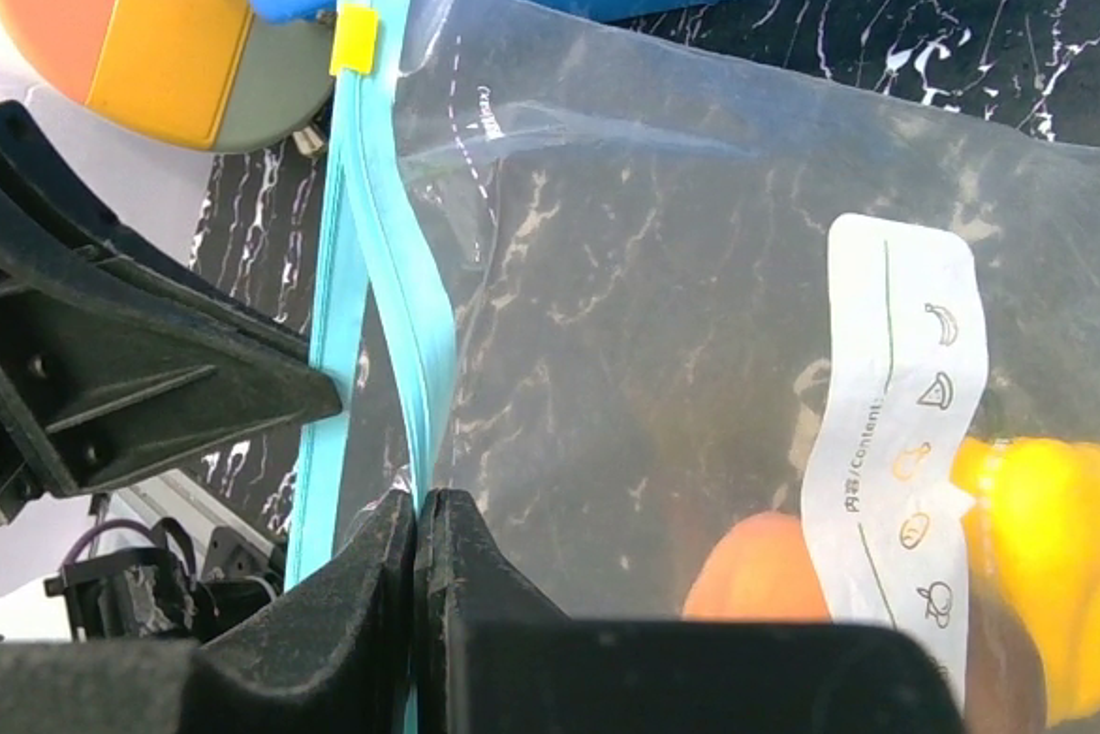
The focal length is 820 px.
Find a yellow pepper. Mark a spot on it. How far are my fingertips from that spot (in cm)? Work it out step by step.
Where the fingertips would meet: at (420, 505), depth ≈ 14.9 cm
Yellow pepper: at (1065, 529), depth ≈ 22.0 cm
Ahead = object depth − fingertip depth = 22.0 − 14.9 = 7.1 cm
Right of the fingertips ≈ 17.1 cm
Down from the fingertips ≈ 1.5 cm
Distance = √(ahead² + right² + down²) = √(7.1² + 17.1² + 1.5²) = 18.6 cm
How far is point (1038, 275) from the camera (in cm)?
27.0
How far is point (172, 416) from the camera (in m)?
0.233
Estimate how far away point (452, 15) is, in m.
0.187
